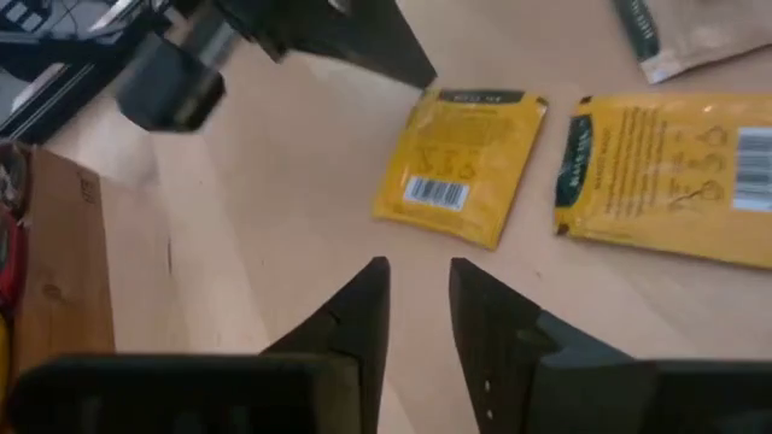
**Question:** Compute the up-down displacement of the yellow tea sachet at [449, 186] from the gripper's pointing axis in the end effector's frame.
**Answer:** Jog 0.6 cm up.

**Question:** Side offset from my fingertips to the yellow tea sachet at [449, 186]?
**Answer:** For the yellow tea sachet at [449, 186]: 1.8 cm to the right.

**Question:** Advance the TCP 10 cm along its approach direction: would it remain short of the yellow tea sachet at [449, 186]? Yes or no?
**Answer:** no

